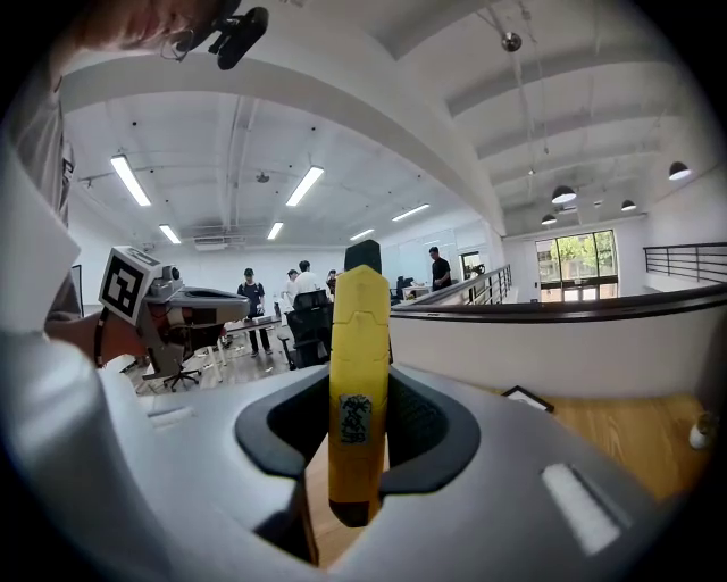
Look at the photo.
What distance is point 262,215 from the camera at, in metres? Approx. 4.535 m.
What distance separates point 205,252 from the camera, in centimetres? Approx. 442.0 cm.
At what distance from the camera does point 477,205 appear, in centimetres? Approx. 248.7 cm.
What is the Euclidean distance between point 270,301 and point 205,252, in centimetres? Approx. 280.6 cm.
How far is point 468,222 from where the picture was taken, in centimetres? Approx. 448.2 cm.
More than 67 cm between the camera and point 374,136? Yes.
